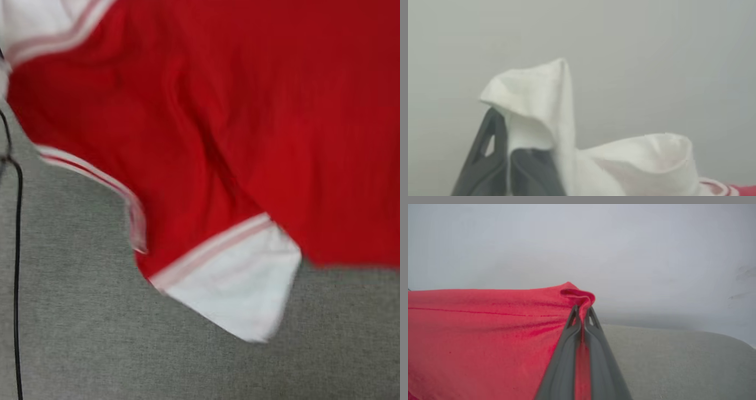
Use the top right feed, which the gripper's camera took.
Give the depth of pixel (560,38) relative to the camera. 417 mm
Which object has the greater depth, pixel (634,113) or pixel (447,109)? Pixel (634,113)
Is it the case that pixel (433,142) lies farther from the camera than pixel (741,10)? No
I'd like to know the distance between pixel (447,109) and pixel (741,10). 421 mm
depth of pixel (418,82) 375 mm
